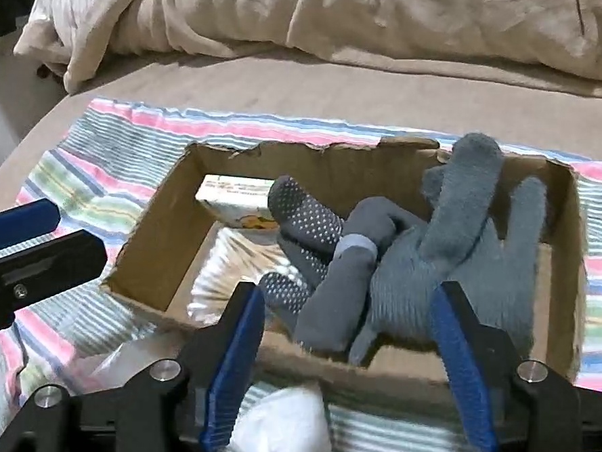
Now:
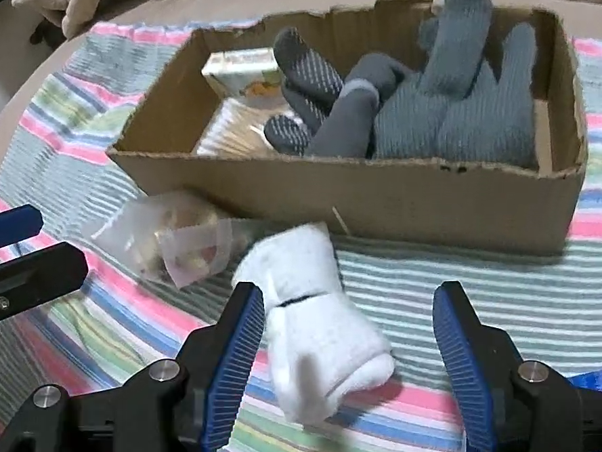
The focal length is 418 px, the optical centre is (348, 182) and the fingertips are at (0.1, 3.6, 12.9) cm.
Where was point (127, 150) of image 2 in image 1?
[117, 291]
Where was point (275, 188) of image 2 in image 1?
[268, 351]
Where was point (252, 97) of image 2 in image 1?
[248, 230]
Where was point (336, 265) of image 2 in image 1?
[328, 426]
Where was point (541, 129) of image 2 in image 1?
[541, 285]
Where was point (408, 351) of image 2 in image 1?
out of view
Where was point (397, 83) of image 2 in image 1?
[397, 234]
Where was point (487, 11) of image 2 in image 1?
[496, 167]
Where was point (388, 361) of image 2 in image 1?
out of view
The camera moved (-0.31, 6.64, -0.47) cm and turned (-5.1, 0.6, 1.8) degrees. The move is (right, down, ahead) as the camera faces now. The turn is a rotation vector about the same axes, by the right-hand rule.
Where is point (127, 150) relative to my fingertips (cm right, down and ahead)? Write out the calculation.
Match in image 1: (117, 291)
Lens distortion: too large to triangulate
Estimated depth ≈ 23.9 cm
Right of the camera ≈ -14.0 cm
Down from the camera ≈ -2.0 cm
Offset = (right, down, depth) − fingertips = (-14.0, -2.0, 23.9) − (0.1, 3.6, 12.9) = (-14.1, -5.6, 11.0) cm
Is that point where the fingertips would close? no
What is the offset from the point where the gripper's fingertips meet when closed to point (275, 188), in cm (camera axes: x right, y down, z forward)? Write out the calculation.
Match in image 1: (268, 351)
Lens distortion: too large to triangulate
Estimated depth ≈ 19.8 cm
Right of the camera = (x − centre x) × depth / focal length = (275 − 348) × 19.8 / 418 = -3.5 cm
Down from the camera = (y − centre y) × depth / focal length = (188 − 182) × 19.8 / 418 = 0.3 cm
Offset = (right, down, depth) − fingertips = (-3.5, 0.3, 19.8) − (0.1, 3.6, 12.9) = (-3.6, -3.3, 6.9) cm
Is that point where the fingertips would close? no
